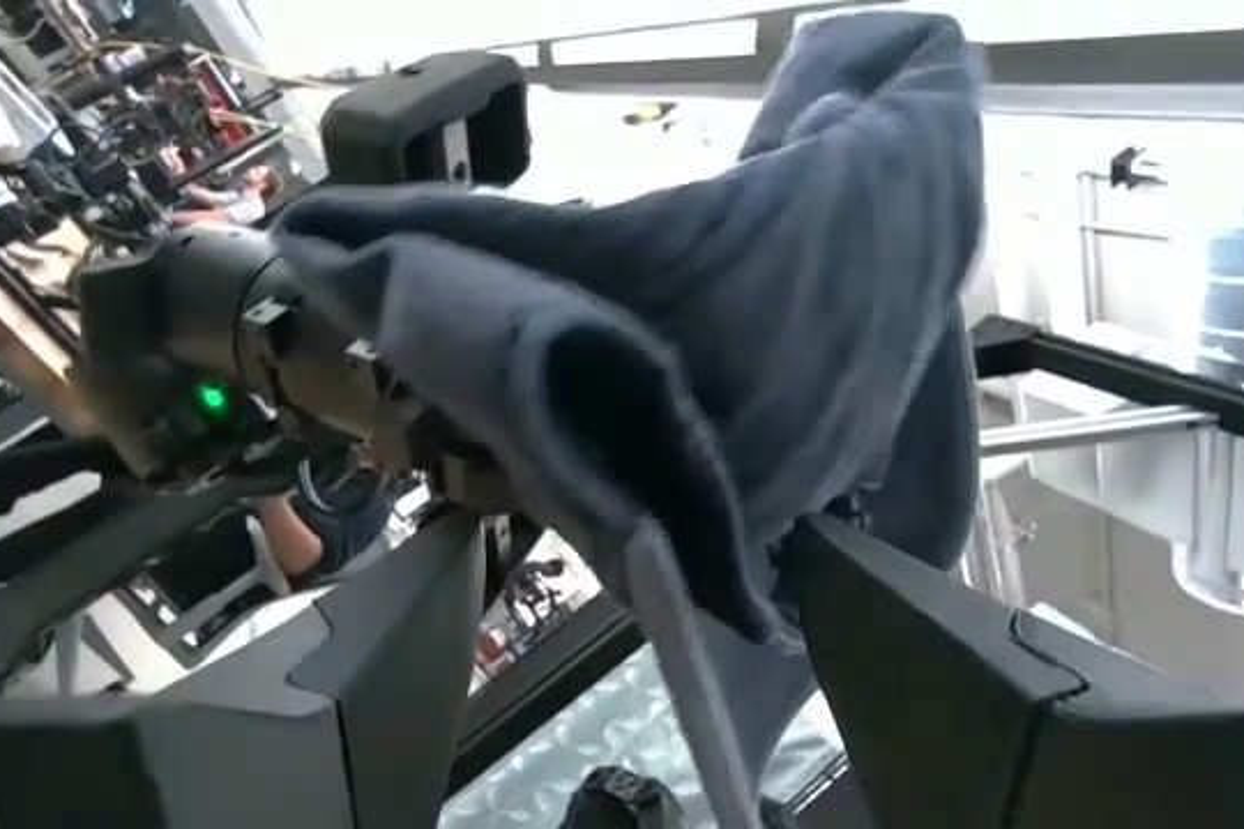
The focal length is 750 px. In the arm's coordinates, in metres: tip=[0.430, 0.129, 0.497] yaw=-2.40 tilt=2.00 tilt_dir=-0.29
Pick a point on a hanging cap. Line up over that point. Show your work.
Hanging cap: at (765, 394)
Going straight down, the gripper lands at: (652, 551)
Offset right in the image ≈ -0.006 m, after correcting for the viewing angle (in raw pixels, the point is right of the landing spot)
Offset up in the image ≈ 0.000 m
Image right, in the arm's axes = (cos(yaw), sin(yaw)) = (cos(-2.40), sin(-2.40)) = (-0.737, -0.675)
Image up, in the arm's axes = (-sin(yaw), cos(yaw)) = (0.675, -0.737)
Move = offset right × image right + offset up × image up = -0.006 × (-0.737, -0.675) + 0.000 × (0.675, -0.737) = (0.004, 0.004) m
Goal = tip + move = (0.430, 0.129) + (0.004, 0.004) = (0.434, 0.133) m
Length of the move = √(0.004² + 0.004²) = 0.006 m
Lined up already (within 0.02 m)? 0.006 < 0.02, so yes
